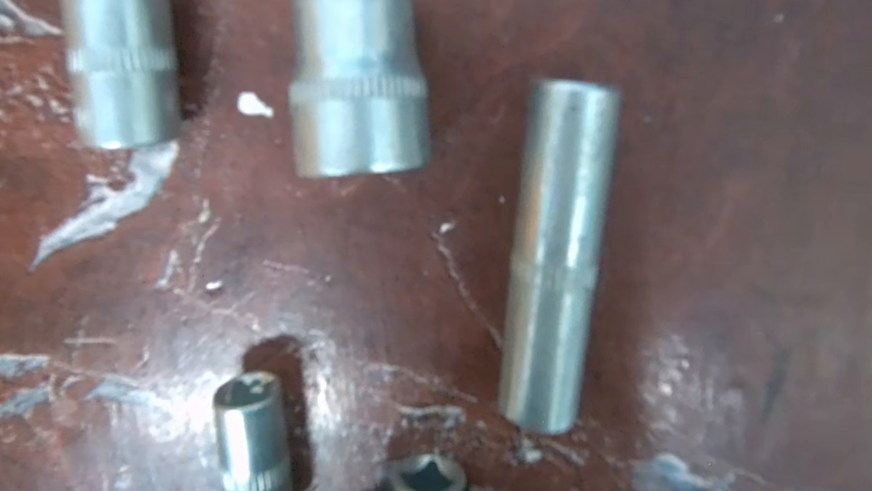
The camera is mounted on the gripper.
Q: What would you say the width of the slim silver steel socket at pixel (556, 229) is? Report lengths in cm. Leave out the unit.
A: 1.2
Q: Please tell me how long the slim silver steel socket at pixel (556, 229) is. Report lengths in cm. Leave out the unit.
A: 4.6
